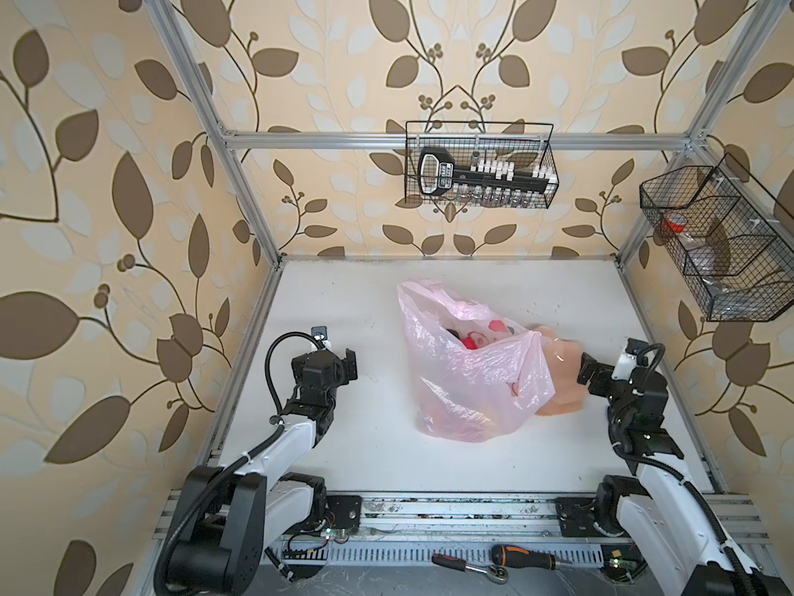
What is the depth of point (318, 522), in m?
0.68
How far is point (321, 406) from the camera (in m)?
0.69
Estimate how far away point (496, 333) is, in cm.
88.5
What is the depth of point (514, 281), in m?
1.22
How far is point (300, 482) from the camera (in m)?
0.66
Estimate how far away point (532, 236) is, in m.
1.20
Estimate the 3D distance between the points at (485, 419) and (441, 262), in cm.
60.4
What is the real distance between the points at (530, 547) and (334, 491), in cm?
41.6
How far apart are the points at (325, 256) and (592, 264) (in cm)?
89.5
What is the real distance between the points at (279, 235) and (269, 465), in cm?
87.4
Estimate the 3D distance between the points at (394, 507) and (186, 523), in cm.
47.1
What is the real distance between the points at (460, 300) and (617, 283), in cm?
72.8
